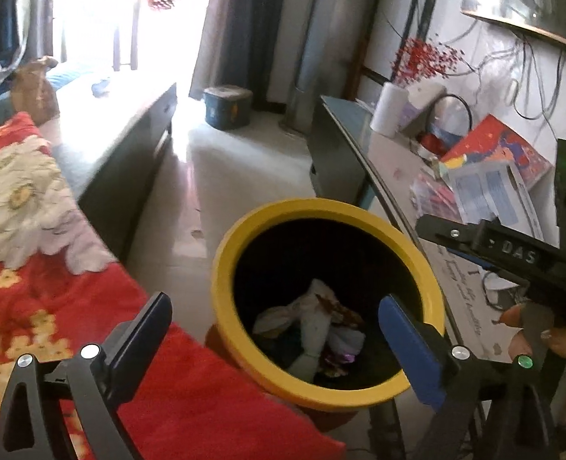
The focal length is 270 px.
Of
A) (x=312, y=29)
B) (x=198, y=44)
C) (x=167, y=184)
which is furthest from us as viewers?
(x=198, y=44)

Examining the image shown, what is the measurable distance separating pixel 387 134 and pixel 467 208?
1.563ft

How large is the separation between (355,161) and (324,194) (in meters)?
0.299

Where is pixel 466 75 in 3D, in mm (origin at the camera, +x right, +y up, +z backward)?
(661, 542, -659)

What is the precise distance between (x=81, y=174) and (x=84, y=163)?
0.054 meters

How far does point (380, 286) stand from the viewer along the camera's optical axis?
37.7 centimetres

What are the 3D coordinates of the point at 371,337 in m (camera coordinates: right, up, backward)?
(0.140, -0.169, -0.380)

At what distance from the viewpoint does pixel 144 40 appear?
1.706 metres

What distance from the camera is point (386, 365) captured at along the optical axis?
29.6 centimetres

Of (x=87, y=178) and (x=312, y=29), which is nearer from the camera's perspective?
(x=87, y=178)

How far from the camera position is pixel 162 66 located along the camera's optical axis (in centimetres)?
197.2

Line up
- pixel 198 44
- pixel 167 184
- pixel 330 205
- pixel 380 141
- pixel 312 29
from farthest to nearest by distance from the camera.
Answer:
pixel 198 44 → pixel 312 29 → pixel 167 184 → pixel 380 141 → pixel 330 205

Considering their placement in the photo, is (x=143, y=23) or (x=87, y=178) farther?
(x=143, y=23)

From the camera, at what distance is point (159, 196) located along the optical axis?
3.575ft

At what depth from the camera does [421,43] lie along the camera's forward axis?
69.2cm

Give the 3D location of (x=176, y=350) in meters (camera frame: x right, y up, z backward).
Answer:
(-0.062, -0.071, -0.136)

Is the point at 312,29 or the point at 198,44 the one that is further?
the point at 198,44

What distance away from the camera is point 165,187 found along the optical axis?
45.12 inches

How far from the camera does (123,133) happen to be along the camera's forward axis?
62.2 cm

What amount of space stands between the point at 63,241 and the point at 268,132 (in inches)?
67.04

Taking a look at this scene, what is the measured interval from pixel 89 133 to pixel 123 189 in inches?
8.24

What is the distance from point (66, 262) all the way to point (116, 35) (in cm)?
242.7

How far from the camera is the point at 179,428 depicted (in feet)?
0.335
